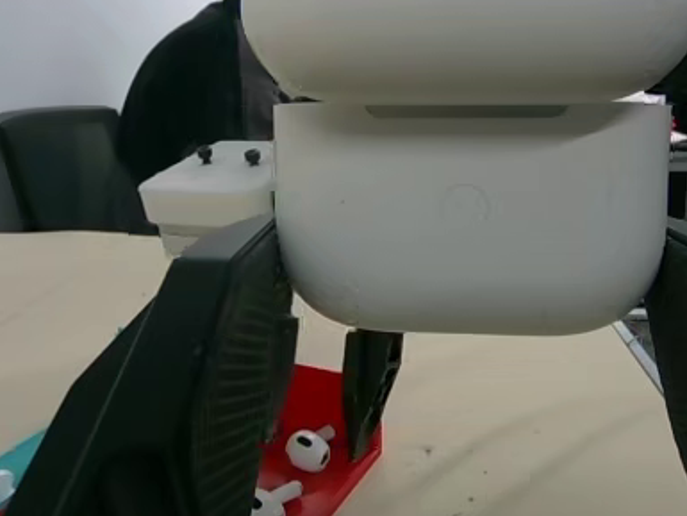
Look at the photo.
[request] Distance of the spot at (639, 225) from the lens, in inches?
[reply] Roughly 3.2 in.
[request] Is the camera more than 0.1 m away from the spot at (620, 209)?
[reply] No.
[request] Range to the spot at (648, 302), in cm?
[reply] Roughly 9.4 cm.
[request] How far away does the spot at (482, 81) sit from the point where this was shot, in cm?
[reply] Roughly 7.5 cm.
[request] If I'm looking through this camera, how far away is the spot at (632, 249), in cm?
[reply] Roughly 8.2 cm.
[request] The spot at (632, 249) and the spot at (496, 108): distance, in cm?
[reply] Roughly 2.4 cm.
